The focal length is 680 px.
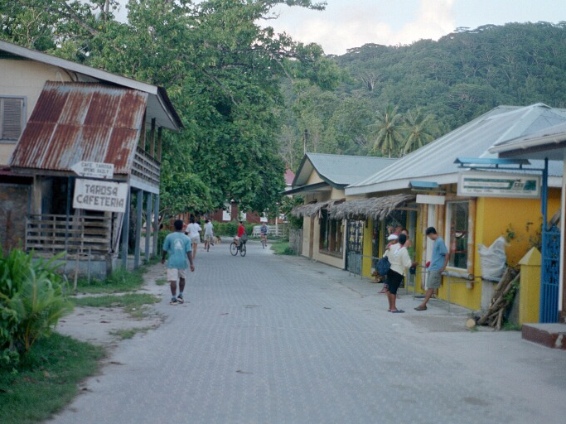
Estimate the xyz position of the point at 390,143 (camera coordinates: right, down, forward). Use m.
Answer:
(10.34, -6.56, 65.23)

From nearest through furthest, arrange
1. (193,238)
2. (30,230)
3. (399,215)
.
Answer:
(30,230) < (399,215) < (193,238)

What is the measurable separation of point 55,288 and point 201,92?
28.8m

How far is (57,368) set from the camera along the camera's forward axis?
24.9 feet

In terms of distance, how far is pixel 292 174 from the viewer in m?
77.7

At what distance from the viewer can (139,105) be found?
18.7 metres

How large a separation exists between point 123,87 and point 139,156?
204 centimetres

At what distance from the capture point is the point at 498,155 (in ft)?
39.4

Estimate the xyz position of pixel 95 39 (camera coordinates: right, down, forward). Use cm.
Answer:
(-760, -702, 2755)

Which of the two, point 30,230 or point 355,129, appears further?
point 355,129

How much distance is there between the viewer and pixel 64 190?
2028 cm

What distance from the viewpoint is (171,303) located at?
14185 millimetres

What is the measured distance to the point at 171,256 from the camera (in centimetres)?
1407

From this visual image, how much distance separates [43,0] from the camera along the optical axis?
29315 mm

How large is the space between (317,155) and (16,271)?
24.3 metres

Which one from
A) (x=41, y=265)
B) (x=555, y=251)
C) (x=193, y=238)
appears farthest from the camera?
(x=193, y=238)

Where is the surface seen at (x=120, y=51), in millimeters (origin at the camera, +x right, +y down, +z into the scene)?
(-6437, -6355, 26894)

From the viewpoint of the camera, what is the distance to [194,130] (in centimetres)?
3003

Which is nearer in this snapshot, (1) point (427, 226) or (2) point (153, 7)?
(1) point (427, 226)

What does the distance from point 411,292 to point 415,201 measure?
263 cm

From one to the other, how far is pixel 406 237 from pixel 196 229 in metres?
12.3

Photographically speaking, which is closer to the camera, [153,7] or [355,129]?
[153,7]

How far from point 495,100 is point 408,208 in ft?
195
